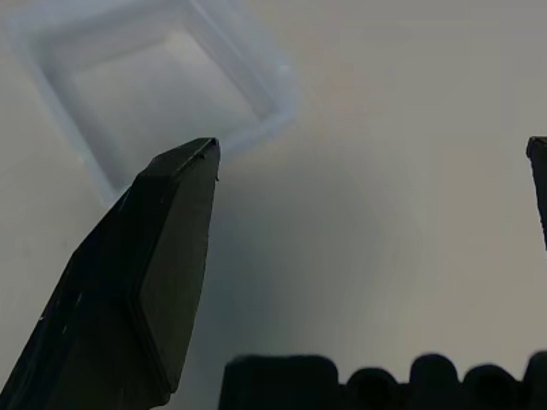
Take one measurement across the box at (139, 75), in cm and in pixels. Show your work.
Physical span ≈ 12.2 cm
Edge pixels: (52, 109), (263, 28)
Apparent span = sqrt((263 - 52)^2 + (109 - 28)^2) = 226 px
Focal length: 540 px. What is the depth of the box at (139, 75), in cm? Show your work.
Distance = focal length * physical span / apparent span = 540 * 12.2 / 226 = 29.2 cm
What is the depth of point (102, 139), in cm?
26.1
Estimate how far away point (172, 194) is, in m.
0.096
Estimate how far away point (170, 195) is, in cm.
9.6
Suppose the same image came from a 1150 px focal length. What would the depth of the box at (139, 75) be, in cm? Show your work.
Distance = focal length * physical span / apparent span = 1150 * 12.2 / 226 = 62.1 cm
